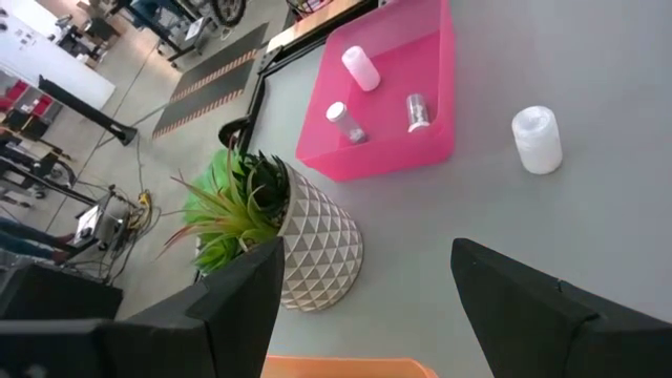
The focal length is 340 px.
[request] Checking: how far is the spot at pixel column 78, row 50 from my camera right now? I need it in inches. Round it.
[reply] 194 inches
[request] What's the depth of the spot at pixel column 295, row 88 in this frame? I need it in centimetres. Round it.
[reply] 62 centimetres
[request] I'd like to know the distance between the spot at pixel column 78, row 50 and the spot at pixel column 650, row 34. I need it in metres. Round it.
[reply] 6.47 metres
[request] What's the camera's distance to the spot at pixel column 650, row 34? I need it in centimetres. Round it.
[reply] 31 centimetres
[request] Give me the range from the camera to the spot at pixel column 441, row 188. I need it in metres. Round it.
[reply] 0.36 metres
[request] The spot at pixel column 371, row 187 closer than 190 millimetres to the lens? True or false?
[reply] false
